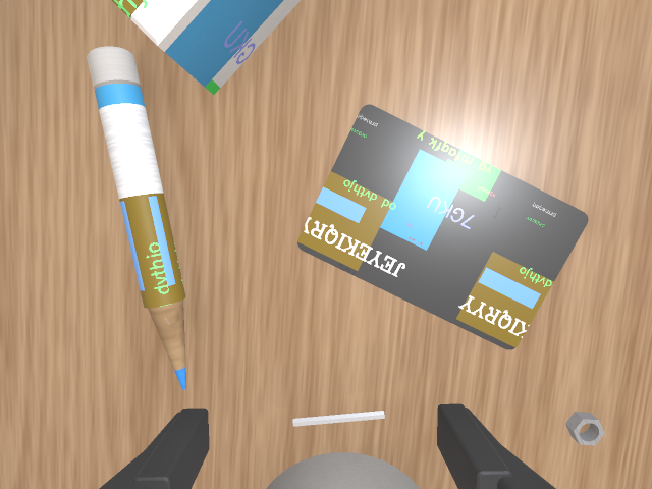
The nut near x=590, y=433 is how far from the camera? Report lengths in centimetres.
14.2 centimetres
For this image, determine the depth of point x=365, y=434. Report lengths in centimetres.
14.6 centimetres
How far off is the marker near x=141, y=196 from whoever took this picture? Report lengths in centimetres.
12.3 centimetres
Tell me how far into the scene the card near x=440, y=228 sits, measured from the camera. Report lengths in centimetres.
13.6 centimetres
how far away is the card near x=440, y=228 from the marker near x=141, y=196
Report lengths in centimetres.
9.8 centimetres
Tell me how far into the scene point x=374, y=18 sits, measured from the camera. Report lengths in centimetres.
12.9 centimetres
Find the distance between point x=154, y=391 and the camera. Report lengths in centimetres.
14.5 centimetres
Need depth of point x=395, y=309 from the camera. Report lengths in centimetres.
14.0 centimetres
